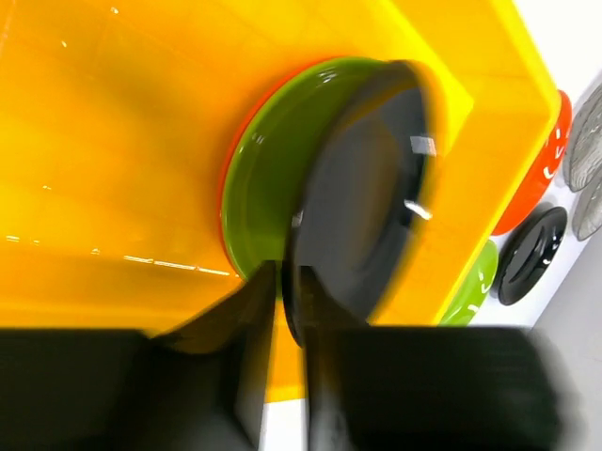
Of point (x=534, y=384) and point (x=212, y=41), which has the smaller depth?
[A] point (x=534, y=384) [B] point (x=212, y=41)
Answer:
A
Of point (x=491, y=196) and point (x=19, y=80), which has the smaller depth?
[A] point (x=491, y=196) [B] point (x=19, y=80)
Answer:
B
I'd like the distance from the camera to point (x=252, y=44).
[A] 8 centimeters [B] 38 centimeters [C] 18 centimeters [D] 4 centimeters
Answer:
C
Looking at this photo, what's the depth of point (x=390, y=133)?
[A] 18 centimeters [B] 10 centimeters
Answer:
A
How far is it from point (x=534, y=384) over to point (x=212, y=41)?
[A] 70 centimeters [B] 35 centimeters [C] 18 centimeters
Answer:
C
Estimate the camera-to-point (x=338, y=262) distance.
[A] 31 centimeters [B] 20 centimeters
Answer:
B
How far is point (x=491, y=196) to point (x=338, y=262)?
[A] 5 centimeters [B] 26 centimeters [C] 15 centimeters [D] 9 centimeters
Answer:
C
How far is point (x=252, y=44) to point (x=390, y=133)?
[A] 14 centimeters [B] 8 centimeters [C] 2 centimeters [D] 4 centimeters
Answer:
B
